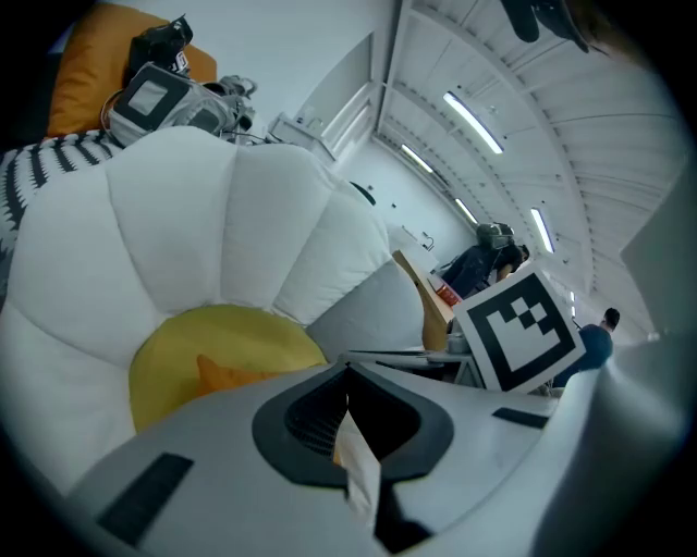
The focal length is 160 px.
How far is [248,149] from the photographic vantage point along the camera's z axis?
0.255 m

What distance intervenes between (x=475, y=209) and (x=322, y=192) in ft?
19.363

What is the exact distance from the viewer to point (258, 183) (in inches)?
10.60

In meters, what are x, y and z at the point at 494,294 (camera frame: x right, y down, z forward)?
(0.084, 0.008, 0.075)

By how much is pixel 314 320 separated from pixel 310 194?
0.305 metres

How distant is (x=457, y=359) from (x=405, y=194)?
5737mm

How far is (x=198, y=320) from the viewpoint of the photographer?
23.1 cm

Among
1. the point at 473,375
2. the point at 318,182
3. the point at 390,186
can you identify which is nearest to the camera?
the point at 473,375

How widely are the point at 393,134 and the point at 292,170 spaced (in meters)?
5.624

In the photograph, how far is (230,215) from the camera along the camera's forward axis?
0.847 feet

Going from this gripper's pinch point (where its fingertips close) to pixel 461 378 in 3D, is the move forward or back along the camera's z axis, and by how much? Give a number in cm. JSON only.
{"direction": "back", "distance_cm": 3.8}

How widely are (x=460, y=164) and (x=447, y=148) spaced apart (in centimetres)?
54.1

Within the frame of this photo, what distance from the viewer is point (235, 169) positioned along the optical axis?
241mm

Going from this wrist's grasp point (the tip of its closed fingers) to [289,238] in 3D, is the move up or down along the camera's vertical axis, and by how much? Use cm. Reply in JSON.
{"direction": "up", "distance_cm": 14.0}

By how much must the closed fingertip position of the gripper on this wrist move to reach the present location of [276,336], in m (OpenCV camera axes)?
(-0.154, 0.064, 0.202)

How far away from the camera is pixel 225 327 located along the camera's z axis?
256 millimetres

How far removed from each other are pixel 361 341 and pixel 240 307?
0.943ft

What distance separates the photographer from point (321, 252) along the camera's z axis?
1.213ft

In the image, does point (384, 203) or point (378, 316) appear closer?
point (378, 316)

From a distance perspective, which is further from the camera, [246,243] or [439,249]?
[439,249]

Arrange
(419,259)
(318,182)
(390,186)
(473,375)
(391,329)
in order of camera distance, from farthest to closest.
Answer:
(390,186) > (419,259) > (391,329) > (318,182) > (473,375)

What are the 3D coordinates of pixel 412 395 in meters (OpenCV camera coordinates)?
(0.028, 0.050, 0.060)

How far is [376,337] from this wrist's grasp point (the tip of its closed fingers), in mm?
291

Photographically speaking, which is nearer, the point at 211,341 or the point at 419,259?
the point at 211,341

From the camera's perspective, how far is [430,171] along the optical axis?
13.795 feet

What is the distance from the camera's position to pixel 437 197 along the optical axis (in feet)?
15.003

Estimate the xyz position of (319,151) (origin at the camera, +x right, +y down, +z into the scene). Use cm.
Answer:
(-27.9, -128.6, 139.9)
